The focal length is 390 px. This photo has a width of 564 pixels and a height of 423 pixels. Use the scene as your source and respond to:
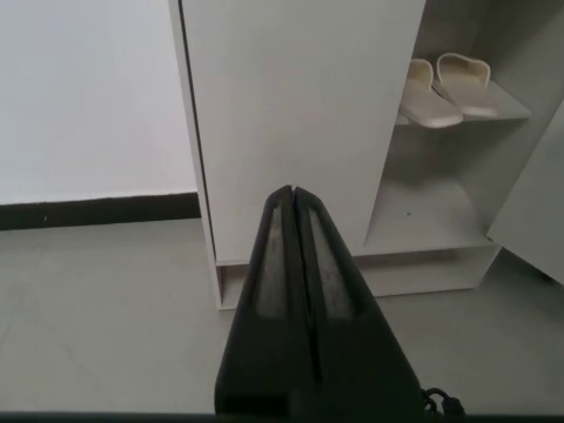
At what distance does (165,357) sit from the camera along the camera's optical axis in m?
0.642

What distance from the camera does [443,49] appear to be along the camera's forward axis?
71.2 cm

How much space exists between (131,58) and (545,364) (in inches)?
34.52

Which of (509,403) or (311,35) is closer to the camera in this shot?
(311,35)

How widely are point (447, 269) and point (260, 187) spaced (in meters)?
0.467

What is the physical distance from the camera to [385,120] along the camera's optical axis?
1.568 ft

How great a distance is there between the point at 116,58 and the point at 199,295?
17.64 inches

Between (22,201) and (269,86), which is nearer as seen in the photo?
(269,86)

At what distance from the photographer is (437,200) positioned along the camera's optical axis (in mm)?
753

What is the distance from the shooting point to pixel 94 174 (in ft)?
2.544

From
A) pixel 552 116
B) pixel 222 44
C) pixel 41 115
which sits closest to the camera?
pixel 222 44

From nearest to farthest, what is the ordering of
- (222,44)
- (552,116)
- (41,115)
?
(222,44), (552,116), (41,115)

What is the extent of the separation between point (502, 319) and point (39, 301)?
0.878 metres

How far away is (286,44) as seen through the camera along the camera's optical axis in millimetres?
393

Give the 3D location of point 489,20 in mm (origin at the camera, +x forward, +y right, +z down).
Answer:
(669, 350, -323)

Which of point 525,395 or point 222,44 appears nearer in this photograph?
point 222,44

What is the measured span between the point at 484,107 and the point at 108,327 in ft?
2.338

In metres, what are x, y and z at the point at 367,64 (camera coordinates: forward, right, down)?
(0.425, 0.092, -0.161)

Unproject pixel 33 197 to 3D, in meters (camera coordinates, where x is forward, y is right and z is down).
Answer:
(0.794, -0.536, -0.029)

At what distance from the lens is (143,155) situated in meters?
0.764

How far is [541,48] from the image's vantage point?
0.562m

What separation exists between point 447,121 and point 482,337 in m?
0.407

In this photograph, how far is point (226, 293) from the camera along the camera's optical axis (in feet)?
2.306
